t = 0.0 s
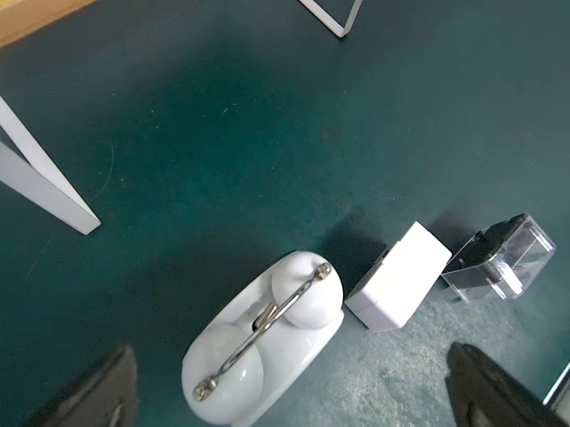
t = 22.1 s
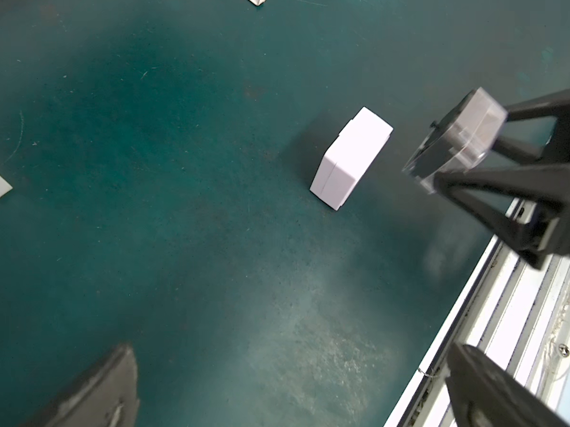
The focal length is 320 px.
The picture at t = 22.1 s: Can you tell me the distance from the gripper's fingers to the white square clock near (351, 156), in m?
Distance is 0.159 m.
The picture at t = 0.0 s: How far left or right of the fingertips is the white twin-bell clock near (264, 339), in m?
Estimate: 0.015 m left.
